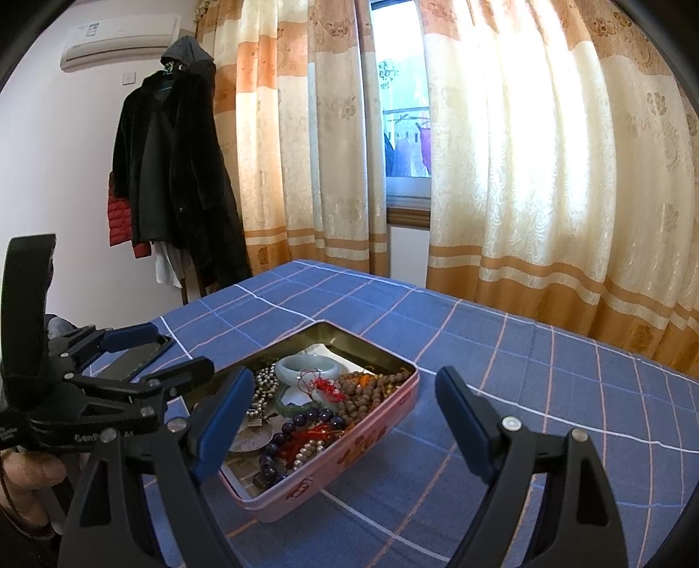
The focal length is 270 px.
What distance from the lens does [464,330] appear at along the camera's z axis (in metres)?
0.361

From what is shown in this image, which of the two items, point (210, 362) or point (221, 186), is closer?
point (210, 362)

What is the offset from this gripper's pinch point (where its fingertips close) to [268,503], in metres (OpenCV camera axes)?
(-0.049, 0.100, 0.005)

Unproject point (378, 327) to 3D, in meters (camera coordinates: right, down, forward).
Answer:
(0.055, 0.042, 0.387)

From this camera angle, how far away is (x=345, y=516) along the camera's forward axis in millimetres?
153

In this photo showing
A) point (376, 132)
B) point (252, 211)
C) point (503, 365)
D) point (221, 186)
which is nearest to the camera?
point (503, 365)

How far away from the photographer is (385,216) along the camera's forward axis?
861 mm

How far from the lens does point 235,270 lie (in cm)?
112.4

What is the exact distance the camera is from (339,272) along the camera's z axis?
0.589 m

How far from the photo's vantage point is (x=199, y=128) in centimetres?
76.8

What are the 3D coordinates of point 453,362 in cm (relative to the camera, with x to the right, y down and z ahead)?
(14.0, 7.9, 30.6)

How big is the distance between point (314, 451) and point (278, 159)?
1.100 m

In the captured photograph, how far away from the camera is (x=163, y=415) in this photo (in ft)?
0.323

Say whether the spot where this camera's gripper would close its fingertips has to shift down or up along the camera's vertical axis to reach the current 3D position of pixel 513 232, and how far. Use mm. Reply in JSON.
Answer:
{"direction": "up", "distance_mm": 210}

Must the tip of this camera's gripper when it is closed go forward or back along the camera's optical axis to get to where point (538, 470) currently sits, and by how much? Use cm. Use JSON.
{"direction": "back", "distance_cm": 7.4}

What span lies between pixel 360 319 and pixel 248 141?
1.004 metres

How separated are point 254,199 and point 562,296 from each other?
119.9 cm

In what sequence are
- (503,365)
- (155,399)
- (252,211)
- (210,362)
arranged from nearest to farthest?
(155,399) < (210,362) < (503,365) < (252,211)

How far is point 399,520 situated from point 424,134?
105.1 centimetres

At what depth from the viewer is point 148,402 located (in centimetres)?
10.2

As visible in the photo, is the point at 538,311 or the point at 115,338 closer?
the point at 115,338

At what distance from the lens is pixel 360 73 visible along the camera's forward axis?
61.2 cm

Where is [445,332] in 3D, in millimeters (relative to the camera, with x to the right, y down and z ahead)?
(151, 49, 363)

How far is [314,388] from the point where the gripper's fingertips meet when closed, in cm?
12.9

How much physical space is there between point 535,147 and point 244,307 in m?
0.762

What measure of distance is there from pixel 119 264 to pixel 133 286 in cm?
13.7

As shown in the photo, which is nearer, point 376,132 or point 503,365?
point 503,365
